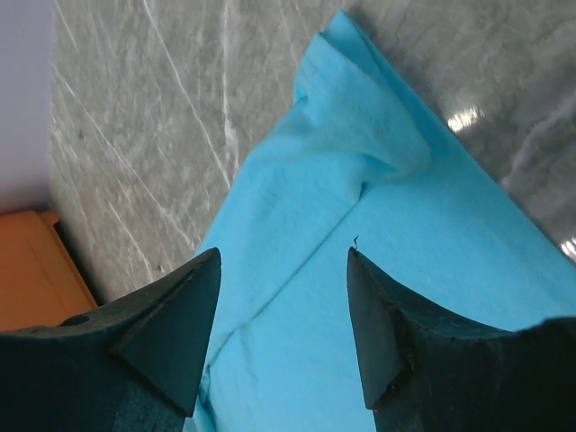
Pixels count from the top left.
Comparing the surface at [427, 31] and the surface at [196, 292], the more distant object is the surface at [427, 31].
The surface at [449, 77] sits 15 centimeters from the camera.
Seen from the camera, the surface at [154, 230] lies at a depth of 39 centimeters.
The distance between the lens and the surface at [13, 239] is 60 centimeters.
